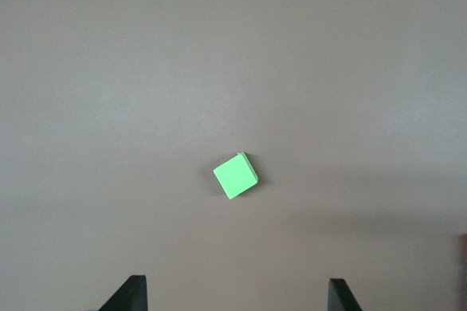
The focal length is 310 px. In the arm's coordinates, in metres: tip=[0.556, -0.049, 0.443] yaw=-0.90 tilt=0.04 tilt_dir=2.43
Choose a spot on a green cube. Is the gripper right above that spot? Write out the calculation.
Green cube: at (236, 175)
Spot straight below the gripper: (261, 187)
Offset right in the image ~ -0.042 m
Offset up in the image ~ 0.029 m
Image right, in the arm's axes = (cos(yaw), sin(yaw)) = (cos(-0.90), sin(-0.90)) = (0.622, -0.783)
Image up, in the arm's axes = (-sin(yaw), cos(yaw)) = (0.783, 0.622)
Move = offset right * image right + offset up * image up = -0.042 * (0.622, -0.783) + 0.029 * (0.783, 0.622) = (-0.003, 0.051) m
New position = tip + move = (0.556, -0.049) + (-0.003, 0.051) = (0.553, 0.002) m
Distance to move = sqrt((-0.003)**2 + 0.051**2) = 0.051 m
Lined up (within 0.02 m)? 0.051 >= 0.02, so no
